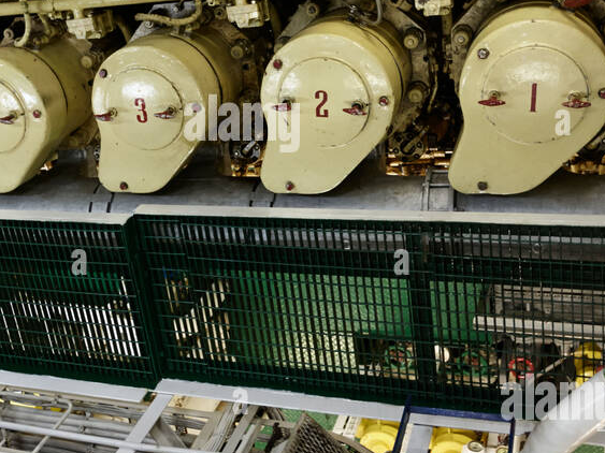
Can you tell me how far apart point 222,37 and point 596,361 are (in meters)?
2.03

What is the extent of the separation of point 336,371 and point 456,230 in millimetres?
831

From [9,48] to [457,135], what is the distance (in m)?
2.08

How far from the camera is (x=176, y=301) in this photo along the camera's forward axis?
355 cm

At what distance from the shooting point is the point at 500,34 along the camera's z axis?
282 centimetres

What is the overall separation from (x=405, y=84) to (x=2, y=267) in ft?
6.68

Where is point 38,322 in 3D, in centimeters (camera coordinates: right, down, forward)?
(-127, 46, 380)

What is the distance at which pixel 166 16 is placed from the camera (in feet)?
11.1

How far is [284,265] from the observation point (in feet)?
11.0

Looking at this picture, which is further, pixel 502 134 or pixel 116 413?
pixel 116 413

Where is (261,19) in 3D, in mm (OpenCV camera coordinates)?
(-175, -875, 3320)

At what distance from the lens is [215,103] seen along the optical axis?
330cm

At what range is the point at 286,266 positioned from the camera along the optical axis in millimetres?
3341

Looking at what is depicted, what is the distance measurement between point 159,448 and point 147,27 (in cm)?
180

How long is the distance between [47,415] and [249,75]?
1986 millimetres

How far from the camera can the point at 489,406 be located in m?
3.29

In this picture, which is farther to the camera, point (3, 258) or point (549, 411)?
point (3, 258)

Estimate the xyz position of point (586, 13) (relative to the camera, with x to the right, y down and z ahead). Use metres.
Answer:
(1.04, -0.79, 2.99)

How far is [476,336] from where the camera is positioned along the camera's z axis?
3226mm

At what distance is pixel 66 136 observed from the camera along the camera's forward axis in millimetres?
3737

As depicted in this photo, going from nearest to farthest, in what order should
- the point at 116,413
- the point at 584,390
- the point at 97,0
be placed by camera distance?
the point at 584,390, the point at 97,0, the point at 116,413

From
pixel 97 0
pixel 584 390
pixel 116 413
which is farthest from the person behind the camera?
pixel 116 413

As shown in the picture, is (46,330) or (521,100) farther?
(46,330)
